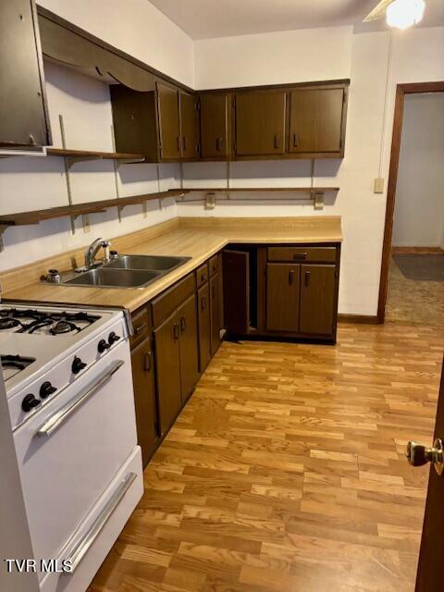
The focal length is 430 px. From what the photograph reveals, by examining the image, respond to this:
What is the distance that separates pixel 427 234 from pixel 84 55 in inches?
260

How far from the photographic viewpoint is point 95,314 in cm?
173

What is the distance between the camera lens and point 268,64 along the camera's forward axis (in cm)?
359

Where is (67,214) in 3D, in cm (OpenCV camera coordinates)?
(-73, -39, 203)

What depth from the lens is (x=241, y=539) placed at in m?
1.75

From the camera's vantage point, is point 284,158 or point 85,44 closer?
point 85,44

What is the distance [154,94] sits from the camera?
2789 mm

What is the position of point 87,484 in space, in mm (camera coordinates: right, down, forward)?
(-462, 647, 1476)

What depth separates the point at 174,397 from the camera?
96.2 inches

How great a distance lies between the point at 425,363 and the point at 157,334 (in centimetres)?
220

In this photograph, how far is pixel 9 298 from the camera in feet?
6.25

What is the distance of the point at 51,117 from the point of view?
220 cm

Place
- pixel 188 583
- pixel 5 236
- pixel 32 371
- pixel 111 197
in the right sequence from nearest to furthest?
pixel 32 371 < pixel 188 583 < pixel 5 236 < pixel 111 197

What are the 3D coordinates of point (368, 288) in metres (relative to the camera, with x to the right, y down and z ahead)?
(1.39, -0.07, 4.06)

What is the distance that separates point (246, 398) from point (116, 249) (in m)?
1.31

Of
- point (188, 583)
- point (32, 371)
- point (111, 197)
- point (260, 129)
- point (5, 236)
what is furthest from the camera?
point (260, 129)

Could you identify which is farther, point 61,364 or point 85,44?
point 85,44

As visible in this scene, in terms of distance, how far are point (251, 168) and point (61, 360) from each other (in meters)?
3.05

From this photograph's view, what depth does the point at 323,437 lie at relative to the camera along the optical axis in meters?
2.39

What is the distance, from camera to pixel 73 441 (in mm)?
1384

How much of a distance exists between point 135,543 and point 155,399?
653mm

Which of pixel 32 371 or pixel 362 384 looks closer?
pixel 32 371

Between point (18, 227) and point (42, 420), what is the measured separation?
3.76 feet
